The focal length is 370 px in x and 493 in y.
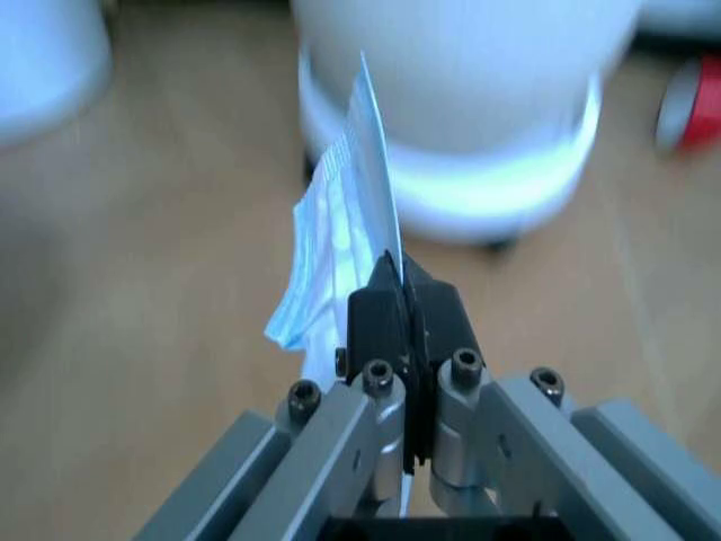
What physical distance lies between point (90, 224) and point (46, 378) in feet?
0.655

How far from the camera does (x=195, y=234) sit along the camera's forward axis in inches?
20.99

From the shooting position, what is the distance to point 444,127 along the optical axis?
337 millimetres

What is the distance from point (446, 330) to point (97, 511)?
394 mm

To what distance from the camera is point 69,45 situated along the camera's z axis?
582 mm

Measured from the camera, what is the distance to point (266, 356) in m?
0.432

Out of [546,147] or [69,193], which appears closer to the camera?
[546,147]

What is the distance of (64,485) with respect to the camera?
35.2cm

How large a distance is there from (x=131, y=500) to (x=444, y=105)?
1.329ft

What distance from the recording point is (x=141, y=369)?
41.8cm

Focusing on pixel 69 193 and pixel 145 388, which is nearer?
pixel 145 388

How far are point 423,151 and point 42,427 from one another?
1.479 ft

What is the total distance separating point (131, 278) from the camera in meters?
0.487

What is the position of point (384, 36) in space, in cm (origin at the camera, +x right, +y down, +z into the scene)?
(2.4, -14.9, 30.3)

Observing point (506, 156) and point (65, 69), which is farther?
point (65, 69)

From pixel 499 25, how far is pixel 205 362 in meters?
0.392

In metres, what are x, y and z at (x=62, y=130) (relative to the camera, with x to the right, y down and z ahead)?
(-0.541, -0.199, 0.661)

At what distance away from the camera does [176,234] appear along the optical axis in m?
0.532

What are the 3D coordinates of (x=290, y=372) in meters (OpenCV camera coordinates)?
(-0.077, 0.085, 0.421)

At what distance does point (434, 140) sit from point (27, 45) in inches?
23.93

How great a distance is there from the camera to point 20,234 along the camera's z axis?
523 mm
